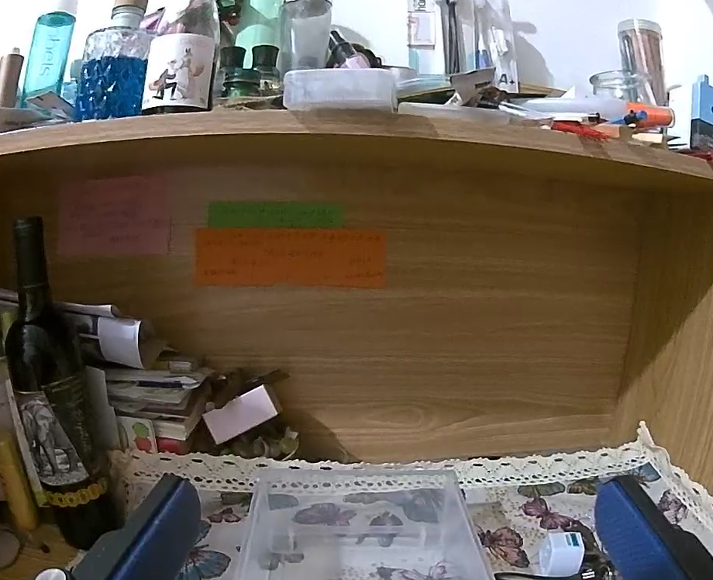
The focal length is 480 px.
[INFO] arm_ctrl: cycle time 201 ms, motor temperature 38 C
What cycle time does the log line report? The log line reports a cycle time of 201 ms.
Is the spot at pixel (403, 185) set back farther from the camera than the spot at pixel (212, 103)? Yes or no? Yes.
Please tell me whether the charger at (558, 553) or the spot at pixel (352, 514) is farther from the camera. spot at pixel (352, 514)
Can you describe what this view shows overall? It shows a wooden desk nook with a crowded shelf above it, full of bottles, jars and small odds and ends. Below are a dark bottle, a pile of papers and a clear plastic container on a butterfly-patterned cloth with a lace edge. Two blue gripper fingers reach in from the bottom of the picture.
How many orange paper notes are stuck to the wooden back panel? There is one orange note on the panel.
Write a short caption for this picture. A robot gripper faces a cluttered wooden desk nook with a lace-trimmed cloth.
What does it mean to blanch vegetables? Boil them briefly, then cool them in ice water.
